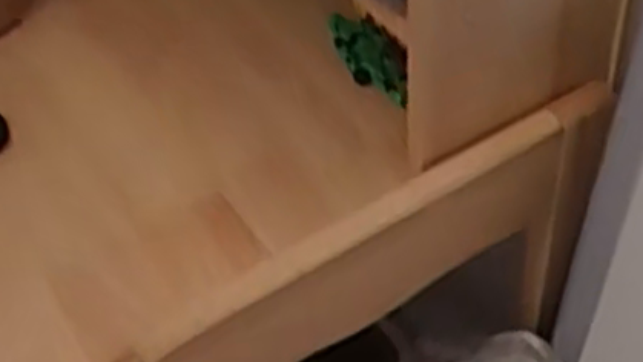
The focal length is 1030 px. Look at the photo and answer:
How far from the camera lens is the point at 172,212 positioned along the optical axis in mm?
702

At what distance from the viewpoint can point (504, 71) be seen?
71.0cm

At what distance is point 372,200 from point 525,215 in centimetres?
14.6

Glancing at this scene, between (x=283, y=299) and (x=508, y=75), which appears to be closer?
(x=283, y=299)

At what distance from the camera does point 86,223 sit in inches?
28.06

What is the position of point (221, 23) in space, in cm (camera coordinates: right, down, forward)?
(-8.4, -13.3, 87.8)

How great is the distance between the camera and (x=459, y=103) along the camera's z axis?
74.1 centimetres

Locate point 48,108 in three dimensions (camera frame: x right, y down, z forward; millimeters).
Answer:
(-219, -59, 834)

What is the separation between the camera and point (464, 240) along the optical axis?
710 millimetres

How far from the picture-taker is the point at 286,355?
66.4 cm

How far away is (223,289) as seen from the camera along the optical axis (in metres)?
0.634

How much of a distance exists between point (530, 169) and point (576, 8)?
4.61 inches

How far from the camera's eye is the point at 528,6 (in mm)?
653

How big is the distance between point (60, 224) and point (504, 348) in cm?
37.0

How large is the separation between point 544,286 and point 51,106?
1.378ft

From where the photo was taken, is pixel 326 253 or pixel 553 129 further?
pixel 553 129

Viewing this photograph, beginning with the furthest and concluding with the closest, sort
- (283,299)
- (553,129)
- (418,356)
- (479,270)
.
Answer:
(418,356)
(479,270)
(553,129)
(283,299)

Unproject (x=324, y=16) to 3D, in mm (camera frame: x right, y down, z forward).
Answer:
(3, -130, 815)

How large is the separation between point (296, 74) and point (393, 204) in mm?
185

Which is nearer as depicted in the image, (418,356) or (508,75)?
(508,75)

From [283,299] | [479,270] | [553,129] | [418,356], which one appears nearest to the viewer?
[283,299]

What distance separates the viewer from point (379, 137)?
74.4 centimetres
